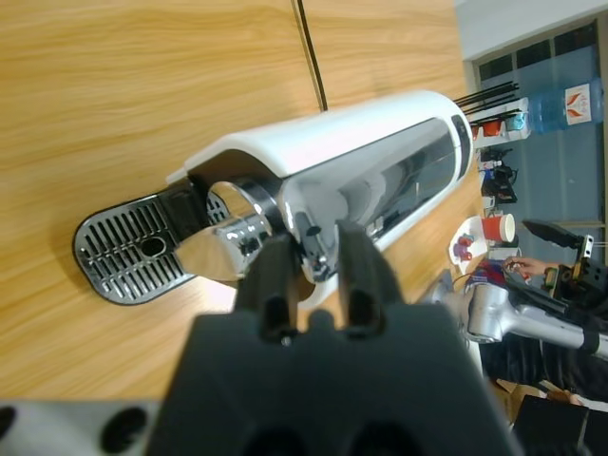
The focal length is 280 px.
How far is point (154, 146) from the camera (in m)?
0.271
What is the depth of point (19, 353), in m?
0.210
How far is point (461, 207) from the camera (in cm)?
78.1
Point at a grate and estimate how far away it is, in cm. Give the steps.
Position in the image: (125, 244)
Edges: (108, 209), (151, 298)
Apparent span = √((151 − 108)² + (298 − 209)²) = 99 px
Actual span ≈ 8.2 cm
Depth = focal length × actual span / apparent span = 280 × 8.2 / 99 = 23.2 cm
